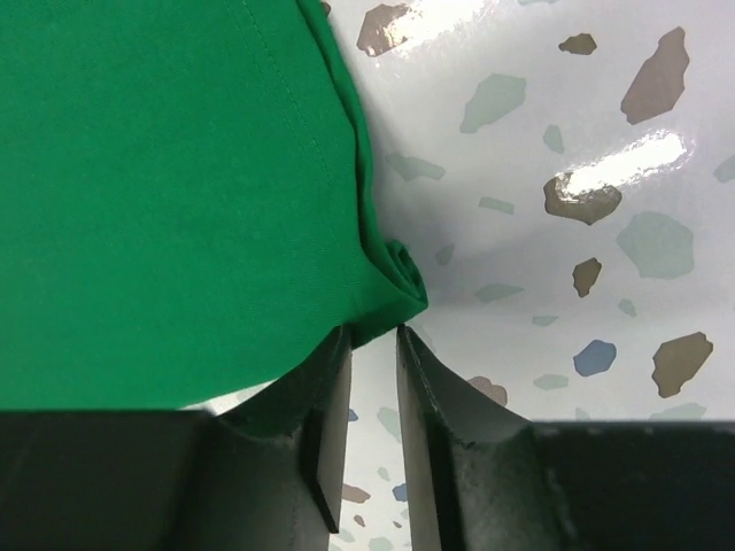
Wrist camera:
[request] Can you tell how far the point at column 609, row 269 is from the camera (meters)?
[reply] About 0.140 meters
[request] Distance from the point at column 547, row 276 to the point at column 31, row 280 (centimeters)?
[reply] About 22.6 centimeters
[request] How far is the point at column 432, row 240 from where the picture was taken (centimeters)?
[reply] About 15.1 centimeters
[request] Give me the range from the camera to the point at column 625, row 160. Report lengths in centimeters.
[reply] About 12.5 centimeters
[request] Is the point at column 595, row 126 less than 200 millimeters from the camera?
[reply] Yes
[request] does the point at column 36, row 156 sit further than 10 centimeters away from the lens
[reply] Yes
